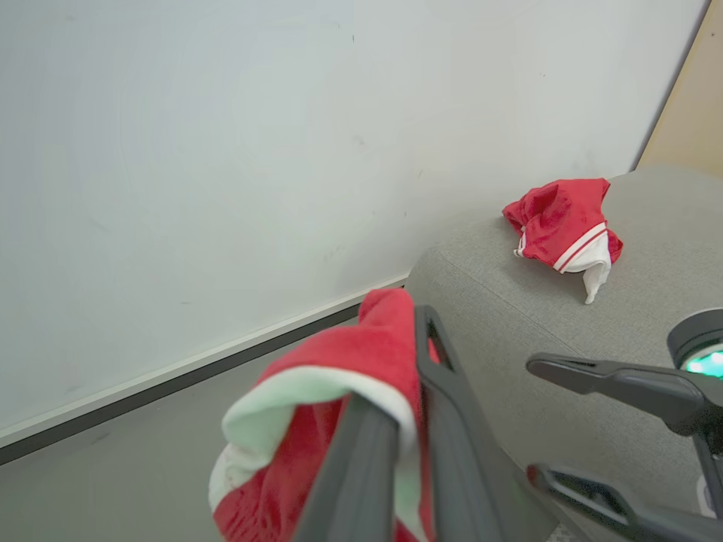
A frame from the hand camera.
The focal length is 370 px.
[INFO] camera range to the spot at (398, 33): 0.627 m
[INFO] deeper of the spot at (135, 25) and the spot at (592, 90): the spot at (592, 90)
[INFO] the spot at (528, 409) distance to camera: 0.475 m
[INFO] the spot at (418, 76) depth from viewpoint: 0.689 m
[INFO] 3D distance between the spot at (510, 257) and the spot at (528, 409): 0.227 m
